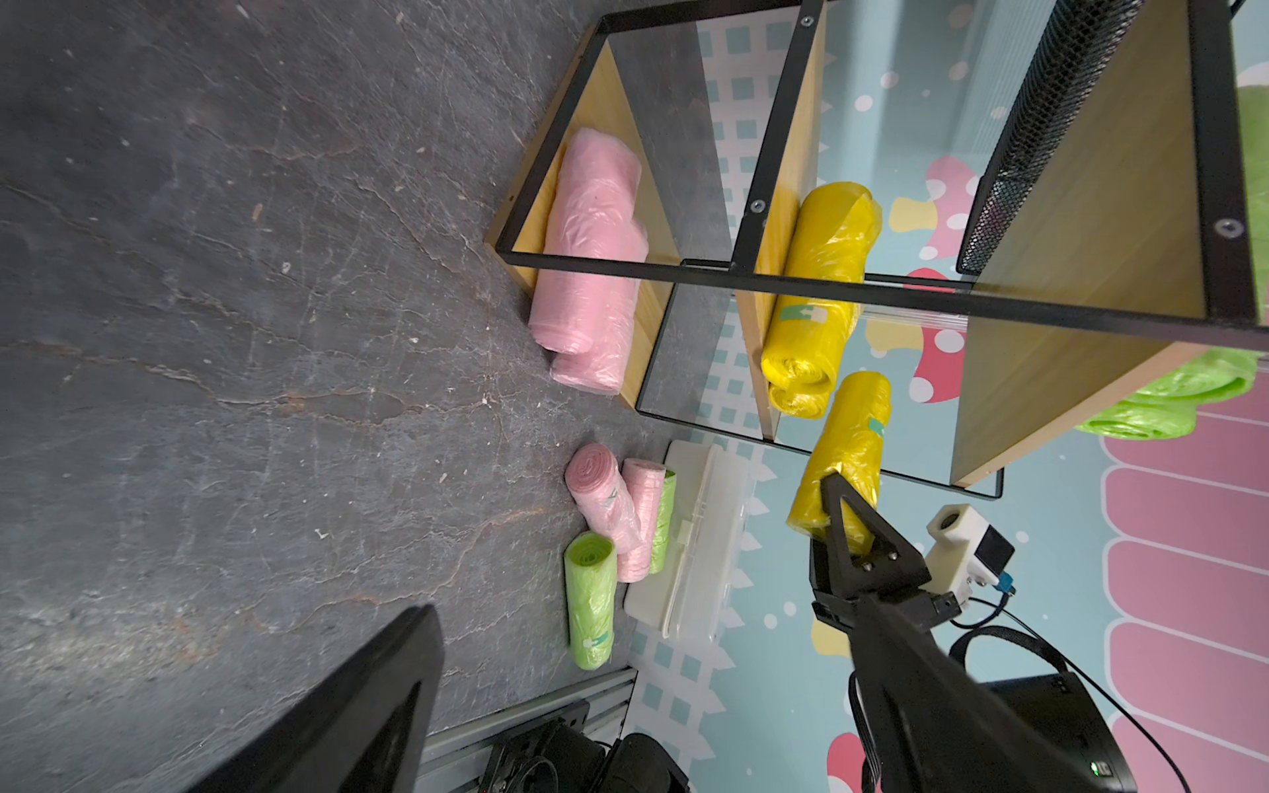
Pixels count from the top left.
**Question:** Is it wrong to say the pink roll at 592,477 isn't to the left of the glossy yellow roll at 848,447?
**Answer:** Yes

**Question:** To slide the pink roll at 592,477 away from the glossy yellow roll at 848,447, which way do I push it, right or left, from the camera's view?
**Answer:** Left

